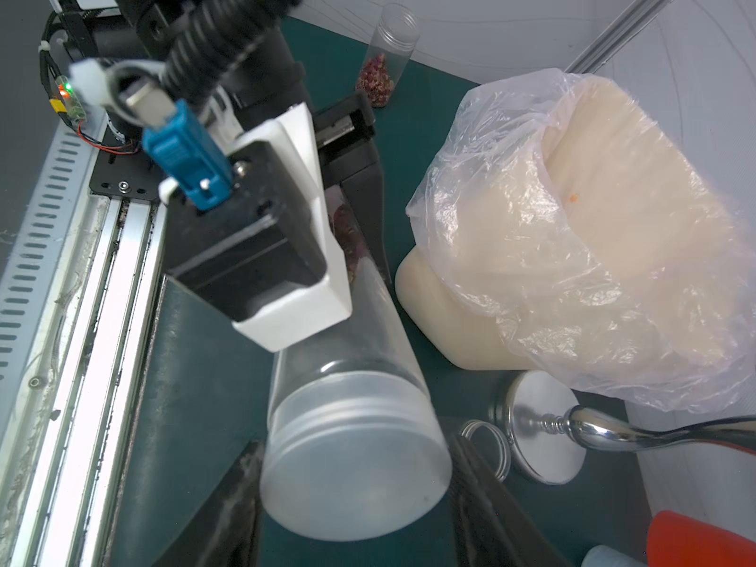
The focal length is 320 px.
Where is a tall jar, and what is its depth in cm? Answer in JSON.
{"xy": [395, 36], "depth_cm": 46.6}
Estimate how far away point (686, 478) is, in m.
0.483
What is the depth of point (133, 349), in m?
0.335
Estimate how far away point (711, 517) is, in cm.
45.5
